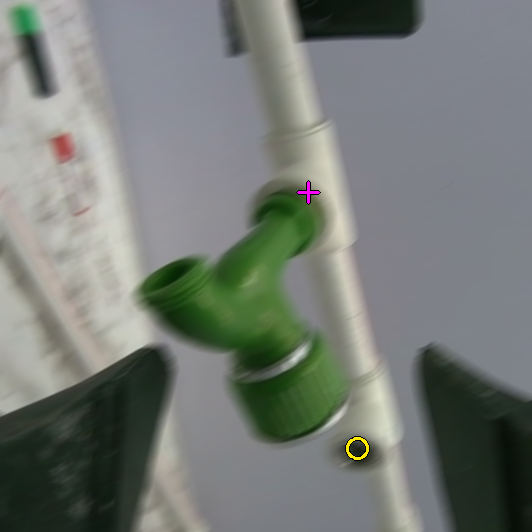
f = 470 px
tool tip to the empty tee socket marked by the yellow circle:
15.8 centimeters
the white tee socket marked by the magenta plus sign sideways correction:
0.7 centimeters right
